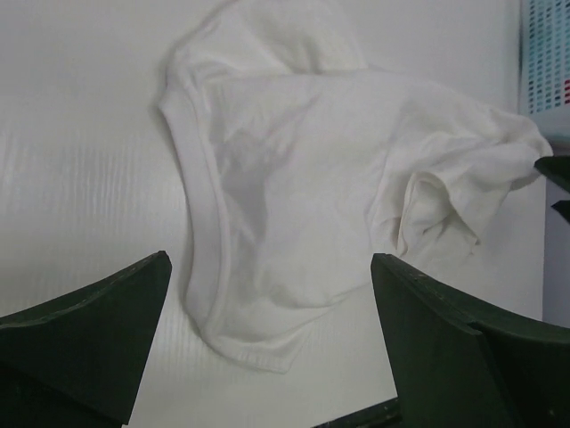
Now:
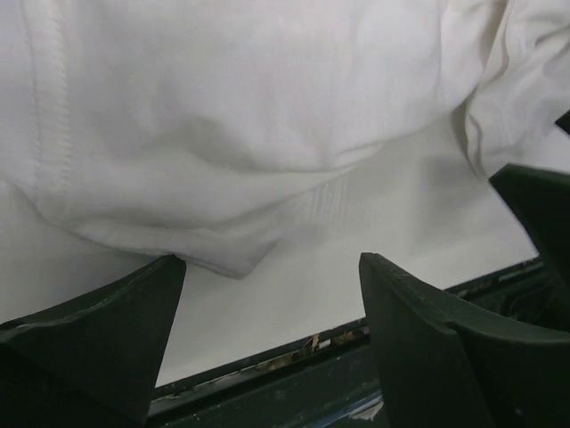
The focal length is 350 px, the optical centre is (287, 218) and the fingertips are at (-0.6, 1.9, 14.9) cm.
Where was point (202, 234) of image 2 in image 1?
[262, 346]
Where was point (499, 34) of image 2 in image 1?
[400, 233]
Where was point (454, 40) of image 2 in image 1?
[377, 239]
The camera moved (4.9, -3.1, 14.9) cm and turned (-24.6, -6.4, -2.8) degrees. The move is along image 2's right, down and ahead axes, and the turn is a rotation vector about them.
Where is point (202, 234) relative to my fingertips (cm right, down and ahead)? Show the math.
In image 1: (262, 346)
Lens distortion: small
Corrected for the turn = (262, 346) rotated by (24.6, 6.4, 2.8) degrees = (300, 190)
Parallax in x = 300 − 202 = 98 px
Pixels from centre = 300 − 287 = 13 px
Depth = (focal length × move right − pixels from centre × move ahead) ÷ parallax = (350 × 4.9 − 13 × 14.9) ÷ 98 = (1715 − 193.7) ÷ 98 = 1521.3 ÷ 98 = 15.5 cm
Right of the camera = (x − centre x) × depth ÷ focal length = (202 − 287) × 15.5 ÷ 350 = -3.8 cm
Down from the camera = (y − centre y) × depth ÷ focal length = (234 − 218) × 15.5 ÷ 350 = 0.7 cm
Offset = (right, down, depth) − fingertips = (-3.8, 0.7, 15.5) − (-0.6, 1.9, 14.9) = (-3.2, -1.2, 0.6) cm
Between the fingers? maybe
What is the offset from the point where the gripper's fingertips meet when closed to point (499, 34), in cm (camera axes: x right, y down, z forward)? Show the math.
In image 1: (400, 233)
Lens distortion: small
Corrected for the turn = (400, 233) rotated by (24.6, 6.4, 2.8) degrees = (459, 80)
Parallax in y = 80 − 34 = 46 px
Pixels from centre = 80 − 218 = -138 px
Depth = (focal length × move down − pixels from centre × move ahead) ÷ parallax = (350 × (-3.1) − (-138) × 14.9) ÷ 46 = (-1085 − (-2056.2)) ÷ 46 = 971.2 ÷ 46 = 21.1 cm
Right of the camera ≈ 13.0 cm
Down from the camera ≈ -11.3 cm
Offset = (right, down, depth) − fingertips = (13.0, -11.3, 21.1) − (-0.6, 1.9, 14.9) = (13.6, -13.2, 6.2) cm
Between the fingers? no
